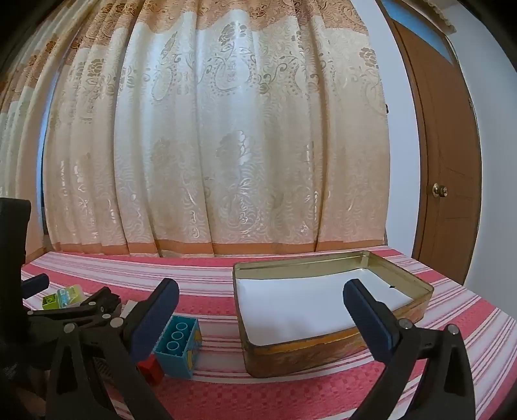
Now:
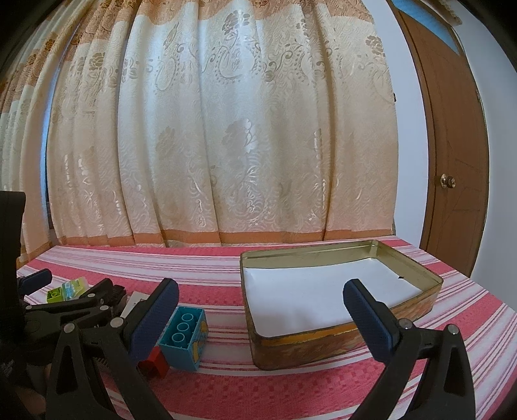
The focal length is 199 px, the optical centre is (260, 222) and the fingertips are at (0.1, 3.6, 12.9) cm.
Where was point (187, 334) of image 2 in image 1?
[182, 343]
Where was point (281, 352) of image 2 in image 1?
[273, 360]
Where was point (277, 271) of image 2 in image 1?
[269, 282]
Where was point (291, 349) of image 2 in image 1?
[283, 357]
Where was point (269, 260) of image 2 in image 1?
[261, 271]
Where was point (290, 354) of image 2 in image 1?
[282, 362]
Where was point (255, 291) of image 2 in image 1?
[247, 302]
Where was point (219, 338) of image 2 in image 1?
[213, 347]
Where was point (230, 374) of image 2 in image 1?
[224, 382]
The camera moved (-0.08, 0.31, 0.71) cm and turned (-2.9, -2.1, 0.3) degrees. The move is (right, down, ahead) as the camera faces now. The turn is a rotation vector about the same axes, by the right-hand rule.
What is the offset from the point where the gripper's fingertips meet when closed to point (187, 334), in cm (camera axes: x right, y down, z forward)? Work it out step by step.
In image 1: (182, 343)
Lens distortion: too large to triangulate
Depth ≈ 16.6 cm
Right of the camera ≈ -7.2 cm
Down from the camera ≈ 11.2 cm
Offset = (right, down, depth) - fingertips = (-7.2, 11.2, 16.6) - (0.1, 3.6, 12.9) = (-7.3, 7.6, 3.7) cm
Between the fingers? no
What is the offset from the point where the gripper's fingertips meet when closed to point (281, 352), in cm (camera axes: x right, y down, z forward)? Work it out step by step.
In image 1: (273, 360)
Lens distortion: too large to triangulate
Depth ≈ 15.3 cm
Right of the camera ≈ 1.9 cm
Down from the camera ≈ 11.9 cm
Offset = (right, down, depth) - fingertips = (1.9, 11.9, 15.3) - (0.1, 3.6, 12.9) = (1.8, 8.3, 2.4) cm
Between the fingers? no
